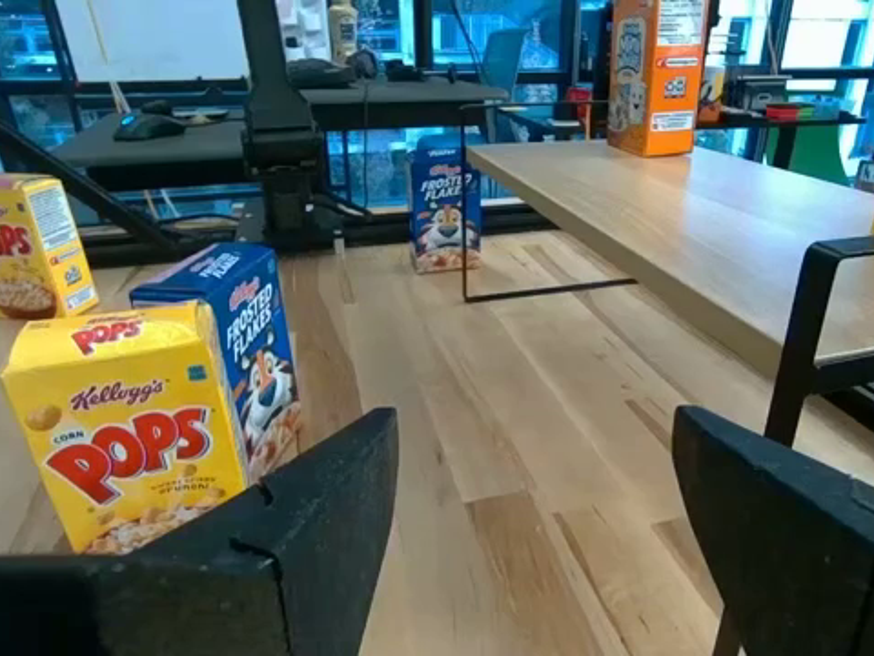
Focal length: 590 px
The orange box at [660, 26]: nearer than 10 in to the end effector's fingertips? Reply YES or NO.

NO.

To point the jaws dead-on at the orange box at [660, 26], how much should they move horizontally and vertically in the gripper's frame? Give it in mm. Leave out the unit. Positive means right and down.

(112, -110)

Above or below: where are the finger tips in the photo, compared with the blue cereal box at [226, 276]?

Below.

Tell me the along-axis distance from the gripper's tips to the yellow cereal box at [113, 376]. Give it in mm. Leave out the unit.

113

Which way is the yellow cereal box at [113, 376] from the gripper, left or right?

left

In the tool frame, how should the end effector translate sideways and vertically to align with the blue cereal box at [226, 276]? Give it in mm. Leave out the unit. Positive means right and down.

(-143, 24)

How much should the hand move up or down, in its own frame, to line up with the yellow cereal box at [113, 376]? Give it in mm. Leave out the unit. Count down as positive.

43

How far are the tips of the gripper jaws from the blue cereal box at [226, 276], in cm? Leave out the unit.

24

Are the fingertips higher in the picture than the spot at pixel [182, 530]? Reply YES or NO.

YES.

